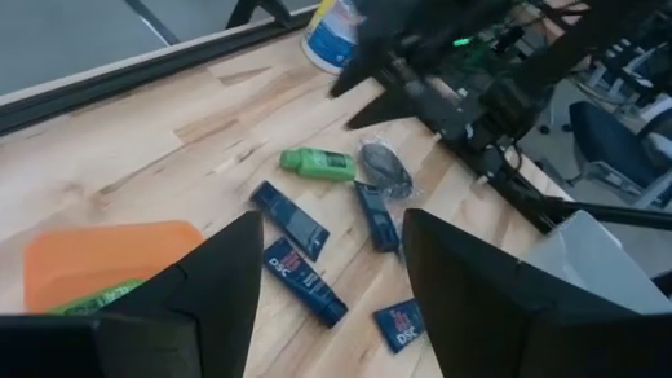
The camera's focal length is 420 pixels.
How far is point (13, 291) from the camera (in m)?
0.326
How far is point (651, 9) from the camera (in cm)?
49.0
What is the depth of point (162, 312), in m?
0.058
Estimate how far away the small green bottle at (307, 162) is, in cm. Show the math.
Physical size ≈ 10.4 cm
Endpoints: (280, 158), (356, 169)
Apparent size = sqrt((356 - 280)^2 + (169 - 158)^2) = 77 px
Depth = focal length * physical size / apparent size = 420 * 10.4 / 77 = 56.7 cm
